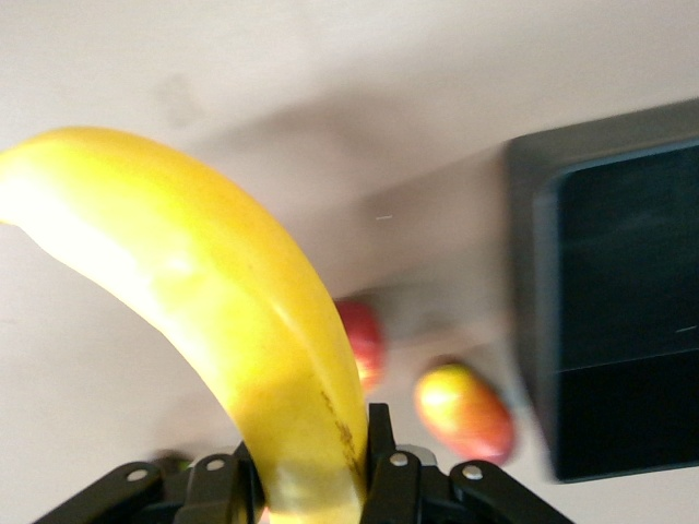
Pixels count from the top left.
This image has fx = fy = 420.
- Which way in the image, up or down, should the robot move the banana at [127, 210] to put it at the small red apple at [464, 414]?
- down
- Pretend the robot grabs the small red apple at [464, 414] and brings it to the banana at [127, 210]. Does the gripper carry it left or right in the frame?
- left
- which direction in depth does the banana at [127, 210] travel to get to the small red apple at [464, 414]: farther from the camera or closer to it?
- farther
